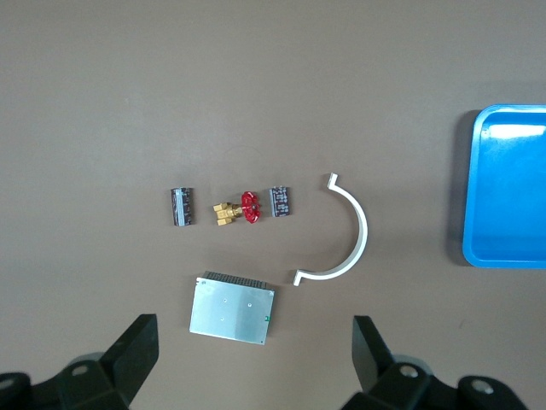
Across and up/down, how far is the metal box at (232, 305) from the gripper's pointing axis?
It's 2.4 inches left and 5.1 inches down in the gripper's frame.
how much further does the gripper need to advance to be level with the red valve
14.4 inches along the approach axis.
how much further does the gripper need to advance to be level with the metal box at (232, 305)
14.6 inches along the approach axis.
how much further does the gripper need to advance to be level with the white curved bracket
15.1 inches along the approach axis.
